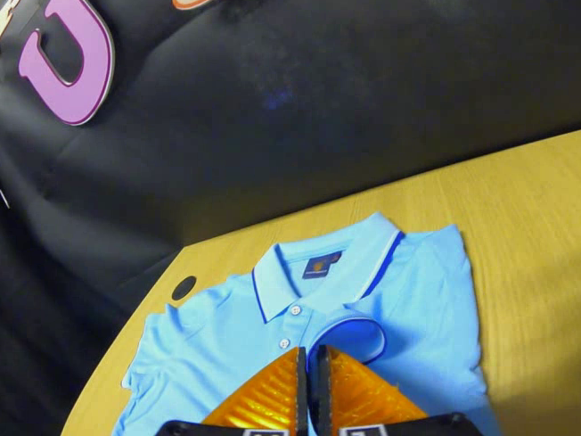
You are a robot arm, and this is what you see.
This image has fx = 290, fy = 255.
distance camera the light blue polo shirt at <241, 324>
0.280 m
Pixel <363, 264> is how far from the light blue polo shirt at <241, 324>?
0.146 m
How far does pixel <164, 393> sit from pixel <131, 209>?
0.378 m
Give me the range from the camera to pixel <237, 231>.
0.478 m
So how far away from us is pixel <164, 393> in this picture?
0.229 m
